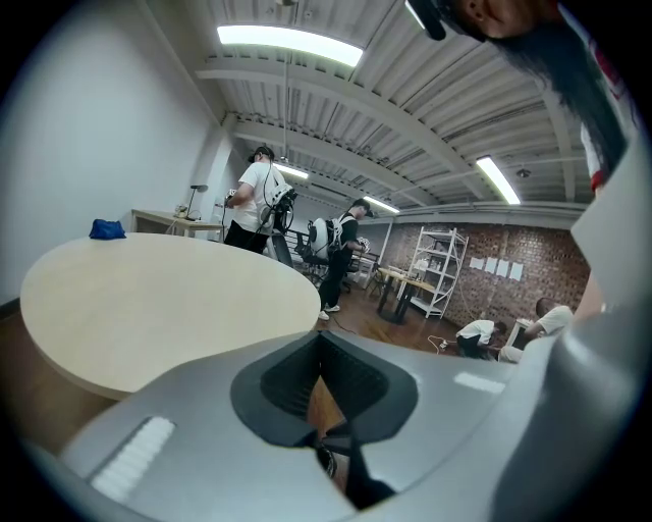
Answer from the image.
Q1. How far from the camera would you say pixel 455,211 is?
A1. Depth: 2989 millimeters.

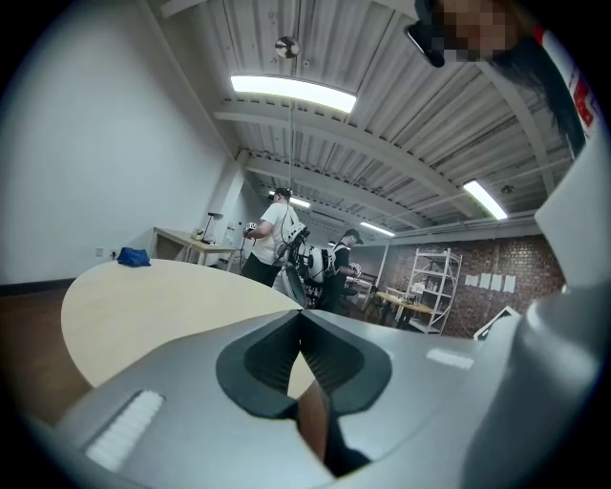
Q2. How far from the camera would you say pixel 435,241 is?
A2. Depth: 3117 millimeters.

